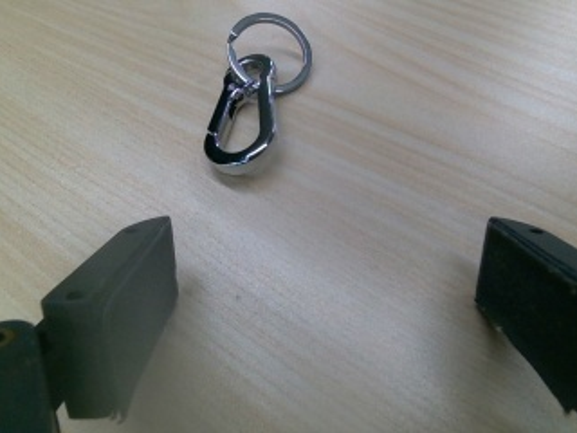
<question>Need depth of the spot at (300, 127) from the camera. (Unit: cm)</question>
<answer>13.1 cm</answer>
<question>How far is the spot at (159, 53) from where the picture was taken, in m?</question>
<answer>0.148 m</answer>
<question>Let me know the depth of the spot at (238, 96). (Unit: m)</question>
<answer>0.132 m</answer>
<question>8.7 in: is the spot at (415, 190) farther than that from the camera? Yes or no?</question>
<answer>No</answer>
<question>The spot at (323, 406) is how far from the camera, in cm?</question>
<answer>9.1 cm</answer>
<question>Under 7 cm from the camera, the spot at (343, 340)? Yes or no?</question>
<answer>No</answer>
